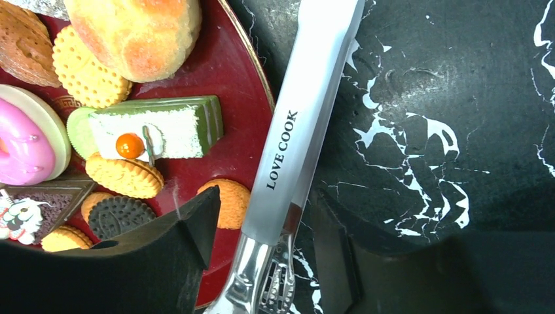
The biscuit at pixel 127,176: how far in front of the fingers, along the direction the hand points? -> 24 mm
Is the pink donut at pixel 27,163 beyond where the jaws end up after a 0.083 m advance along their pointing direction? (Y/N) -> N
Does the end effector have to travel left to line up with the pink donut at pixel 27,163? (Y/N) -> Y
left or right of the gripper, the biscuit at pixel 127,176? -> Left
